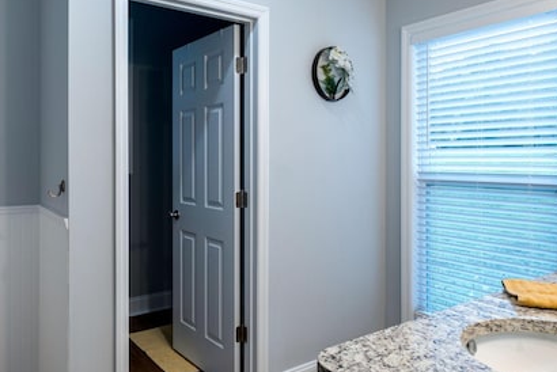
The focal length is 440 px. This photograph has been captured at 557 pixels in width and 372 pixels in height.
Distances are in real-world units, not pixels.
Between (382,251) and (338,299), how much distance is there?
48 centimetres

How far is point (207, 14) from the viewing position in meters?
2.07

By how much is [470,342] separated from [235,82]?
1683 mm

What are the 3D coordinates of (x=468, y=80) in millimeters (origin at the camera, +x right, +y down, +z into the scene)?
(1037, -594, 2559)

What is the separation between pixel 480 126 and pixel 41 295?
2.48m

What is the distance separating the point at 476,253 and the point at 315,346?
3.40 ft

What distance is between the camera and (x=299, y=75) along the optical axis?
2.46 metres

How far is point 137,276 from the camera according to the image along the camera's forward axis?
3573mm

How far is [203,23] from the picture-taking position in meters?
3.26

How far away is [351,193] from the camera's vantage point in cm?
280

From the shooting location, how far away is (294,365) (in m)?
2.56

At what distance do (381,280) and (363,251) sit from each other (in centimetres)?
28

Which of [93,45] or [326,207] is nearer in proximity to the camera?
[93,45]

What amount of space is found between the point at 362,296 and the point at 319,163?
3.03 ft

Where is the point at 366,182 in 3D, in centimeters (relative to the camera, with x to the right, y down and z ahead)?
(54, -3, 289)

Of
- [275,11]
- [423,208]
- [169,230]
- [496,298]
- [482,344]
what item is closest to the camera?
[482,344]

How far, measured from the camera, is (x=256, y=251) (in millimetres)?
2347

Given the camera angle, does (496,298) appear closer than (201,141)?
Yes

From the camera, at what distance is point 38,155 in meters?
2.11

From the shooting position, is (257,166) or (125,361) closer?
(125,361)

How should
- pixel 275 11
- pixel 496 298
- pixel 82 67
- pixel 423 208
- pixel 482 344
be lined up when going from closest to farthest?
pixel 482 344, pixel 496 298, pixel 82 67, pixel 275 11, pixel 423 208

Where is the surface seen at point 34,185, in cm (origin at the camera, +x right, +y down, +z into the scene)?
(-127, 0, 212)

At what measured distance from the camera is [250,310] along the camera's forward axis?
2389 millimetres
